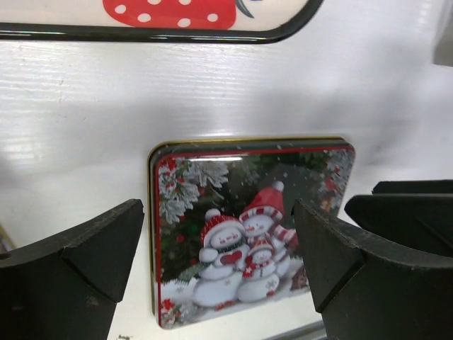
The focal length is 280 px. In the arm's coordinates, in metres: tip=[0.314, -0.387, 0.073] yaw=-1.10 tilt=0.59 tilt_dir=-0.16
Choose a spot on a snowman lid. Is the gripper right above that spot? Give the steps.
Snowman lid: at (217, 222)
Where the gripper would land: (197, 175)
Gap right in the picture ≈ 0.014 m
Gap up in the picture ≈ -0.041 m
Picture right, in the arm's axes = (cos(yaw), sin(yaw)) = (cos(-1.10), sin(-1.10)) = (0.454, -0.891)
Picture up, in the arm's axes = (-sin(yaw), cos(yaw)) = (0.891, 0.454)
Move = gap right × picture right + gap up × picture up = 0.014 × (0.454, -0.891) + (-0.041) × (0.891, 0.454) = (-0.030, -0.031) m
New position = tip + move = (0.314, -0.387) + (-0.030, -0.031) = (0.284, -0.418) m
Length of the move = √((-0.030)² + (-0.031)²) = 0.043 m
Lined up (within 0.02 m)? 0.043 ≥ 0.02, so no
